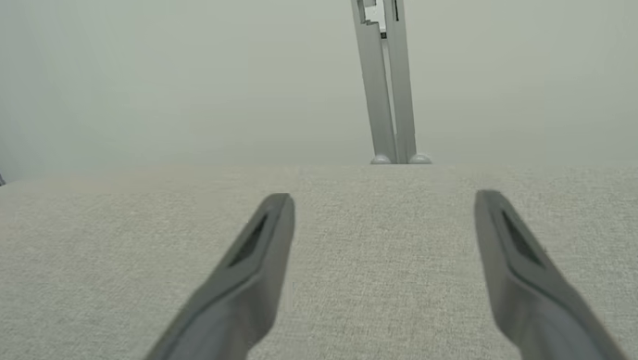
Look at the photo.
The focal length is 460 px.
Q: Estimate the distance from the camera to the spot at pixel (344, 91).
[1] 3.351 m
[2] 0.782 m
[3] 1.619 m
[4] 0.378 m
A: 2
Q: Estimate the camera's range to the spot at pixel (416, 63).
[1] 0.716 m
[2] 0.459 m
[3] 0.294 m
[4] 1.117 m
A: 1
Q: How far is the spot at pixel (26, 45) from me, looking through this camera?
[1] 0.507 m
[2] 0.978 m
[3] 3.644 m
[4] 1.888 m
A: 2
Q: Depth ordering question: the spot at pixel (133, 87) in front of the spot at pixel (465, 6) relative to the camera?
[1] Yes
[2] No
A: 2
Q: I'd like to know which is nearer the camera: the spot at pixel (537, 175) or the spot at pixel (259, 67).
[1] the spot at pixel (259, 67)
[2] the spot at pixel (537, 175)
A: 2
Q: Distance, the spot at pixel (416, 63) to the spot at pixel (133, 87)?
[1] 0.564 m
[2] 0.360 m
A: 1
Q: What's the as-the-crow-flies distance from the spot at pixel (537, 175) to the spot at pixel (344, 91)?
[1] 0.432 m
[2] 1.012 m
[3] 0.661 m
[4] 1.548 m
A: 1
